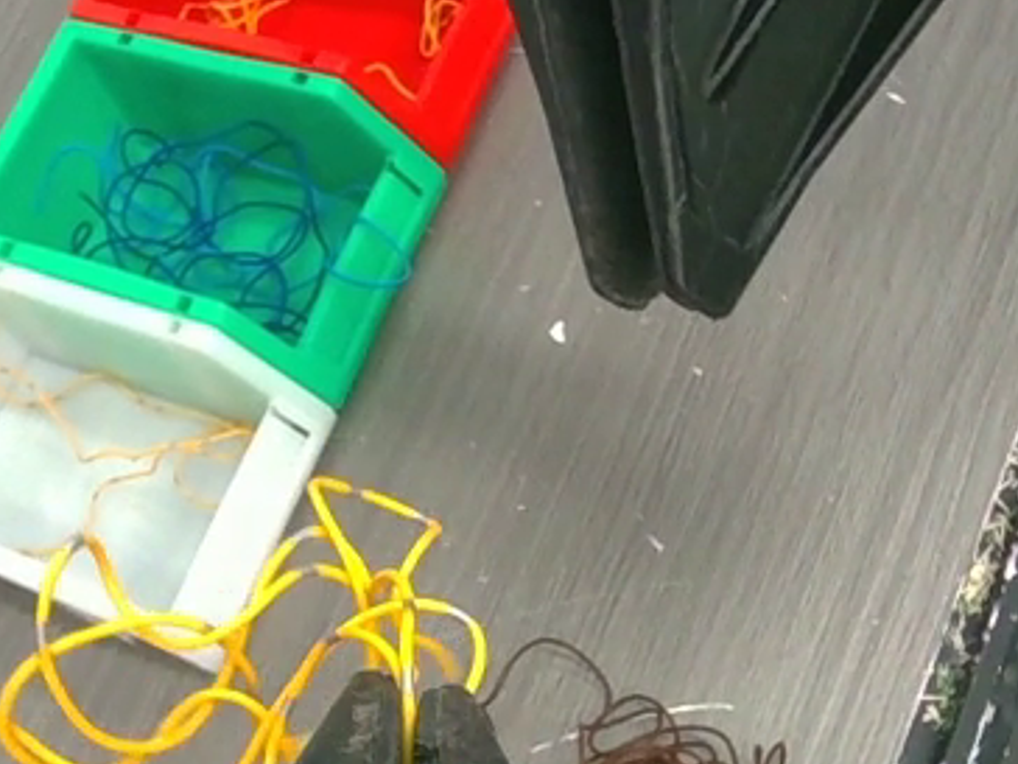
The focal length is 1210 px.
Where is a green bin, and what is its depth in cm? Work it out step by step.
Location: (26, 144)
Endpoints: (17, 107), (405, 273)
Span in the image = √((405 - 17)² + (273 - 107)²) = 422 px
True span ≈ 18.6 cm
Distance = focal length · true span / span in the image = 1210 · 18.6 / 422 = 53.3 cm
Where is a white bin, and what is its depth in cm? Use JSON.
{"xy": [130, 342], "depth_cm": 50.3}
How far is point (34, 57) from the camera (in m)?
0.64
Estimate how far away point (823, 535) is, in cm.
48.1
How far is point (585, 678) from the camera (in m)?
0.48
